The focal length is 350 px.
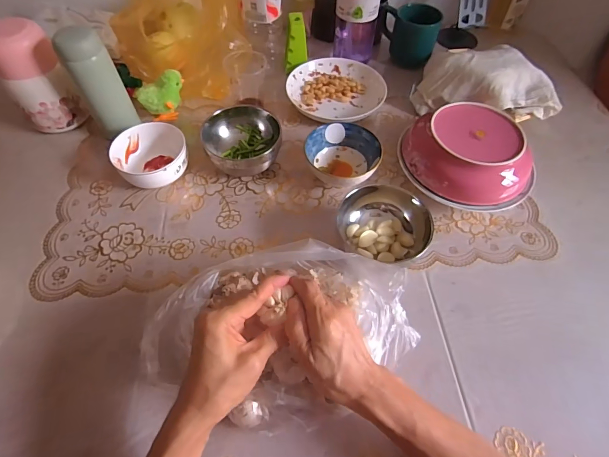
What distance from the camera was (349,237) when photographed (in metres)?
0.469

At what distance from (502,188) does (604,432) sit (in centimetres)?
30.8

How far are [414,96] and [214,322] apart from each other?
53.9cm

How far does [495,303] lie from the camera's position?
448 mm

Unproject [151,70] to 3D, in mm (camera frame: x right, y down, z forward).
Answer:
(-261, -271, 607)

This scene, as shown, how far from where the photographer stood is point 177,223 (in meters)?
0.504

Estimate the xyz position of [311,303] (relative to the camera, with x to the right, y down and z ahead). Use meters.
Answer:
(0.006, 0.067, 0.316)

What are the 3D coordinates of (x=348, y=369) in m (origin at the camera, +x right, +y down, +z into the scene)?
(0.038, 0.123, 0.310)

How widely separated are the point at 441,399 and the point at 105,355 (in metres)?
0.376

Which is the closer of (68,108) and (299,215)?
(299,215)

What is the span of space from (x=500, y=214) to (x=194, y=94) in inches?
22.13

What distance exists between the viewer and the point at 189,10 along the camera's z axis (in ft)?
2.272

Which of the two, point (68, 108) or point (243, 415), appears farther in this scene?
point (68, 108)

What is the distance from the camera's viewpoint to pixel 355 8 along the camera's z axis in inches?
24.22

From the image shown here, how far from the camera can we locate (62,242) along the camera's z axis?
48.4 cm

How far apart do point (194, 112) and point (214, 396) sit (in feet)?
1.724

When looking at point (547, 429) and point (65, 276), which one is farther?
point (65, 276)

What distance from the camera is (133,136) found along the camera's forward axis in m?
0.546

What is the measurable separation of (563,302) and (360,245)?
0.868 feet

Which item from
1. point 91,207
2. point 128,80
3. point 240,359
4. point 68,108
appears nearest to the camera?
point 240,359

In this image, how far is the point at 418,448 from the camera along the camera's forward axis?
30.2 centimetres

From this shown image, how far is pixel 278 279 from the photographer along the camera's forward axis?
0.335 meters

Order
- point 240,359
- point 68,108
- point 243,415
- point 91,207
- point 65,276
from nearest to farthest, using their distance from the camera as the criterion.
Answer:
point 240,359
point 243,415
point 65,276
point 91,207
point 68,108
